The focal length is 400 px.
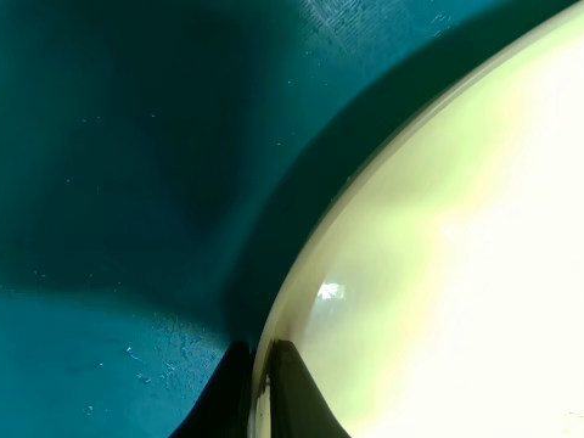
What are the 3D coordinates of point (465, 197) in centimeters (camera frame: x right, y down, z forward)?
(3.7, -0.5, 8.8)

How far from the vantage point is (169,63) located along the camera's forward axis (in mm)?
72

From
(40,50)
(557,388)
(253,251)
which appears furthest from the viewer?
(557,388)

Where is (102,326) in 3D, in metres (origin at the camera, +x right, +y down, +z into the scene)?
(-0.046, 0.026, 0.092)

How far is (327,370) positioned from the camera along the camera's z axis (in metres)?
0.104

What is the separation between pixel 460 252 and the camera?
3.72 inches

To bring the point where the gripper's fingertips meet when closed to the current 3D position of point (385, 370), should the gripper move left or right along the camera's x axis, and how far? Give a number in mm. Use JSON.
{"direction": "right", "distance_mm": 33}

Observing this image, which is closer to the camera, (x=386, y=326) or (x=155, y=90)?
(x=155, y=90)

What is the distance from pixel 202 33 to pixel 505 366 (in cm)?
11.4

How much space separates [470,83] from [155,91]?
6.0 centimetres

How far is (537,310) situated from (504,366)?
0.019 m

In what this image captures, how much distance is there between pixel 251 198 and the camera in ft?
0.270

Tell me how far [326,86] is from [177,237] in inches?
1.75

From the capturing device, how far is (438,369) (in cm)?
10.9

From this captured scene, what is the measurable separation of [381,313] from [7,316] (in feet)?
0.293

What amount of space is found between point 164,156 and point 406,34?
0.051 m

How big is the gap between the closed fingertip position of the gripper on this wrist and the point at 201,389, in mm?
22

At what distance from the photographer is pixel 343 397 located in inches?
4.30

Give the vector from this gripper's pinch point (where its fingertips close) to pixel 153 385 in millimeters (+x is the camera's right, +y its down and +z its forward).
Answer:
(-28, 10, 7)

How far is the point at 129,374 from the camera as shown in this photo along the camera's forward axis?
9.9 centimetres

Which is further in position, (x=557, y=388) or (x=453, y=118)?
(x=557, y=388)

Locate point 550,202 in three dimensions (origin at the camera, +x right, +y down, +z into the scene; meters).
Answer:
(0.058, -0.004, 0.093)

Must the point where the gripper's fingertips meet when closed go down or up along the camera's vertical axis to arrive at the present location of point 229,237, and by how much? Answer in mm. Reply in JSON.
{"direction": "up", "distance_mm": 30}

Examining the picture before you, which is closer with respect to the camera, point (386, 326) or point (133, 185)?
point (133, 185)

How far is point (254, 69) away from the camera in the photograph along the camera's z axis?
0.073 metres

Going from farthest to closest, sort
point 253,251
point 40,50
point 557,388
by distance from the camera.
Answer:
point 557,388
point 253,251
point 40,50

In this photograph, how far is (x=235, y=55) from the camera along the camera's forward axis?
7.3 centimetres
